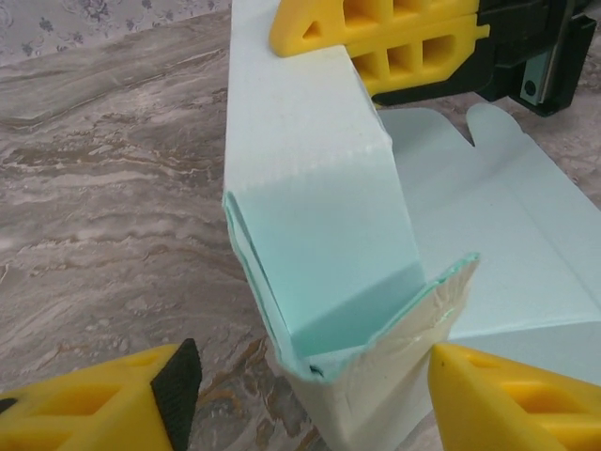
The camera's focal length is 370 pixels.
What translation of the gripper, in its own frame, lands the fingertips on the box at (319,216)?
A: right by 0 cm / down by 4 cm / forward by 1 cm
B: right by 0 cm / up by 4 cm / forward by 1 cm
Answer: B
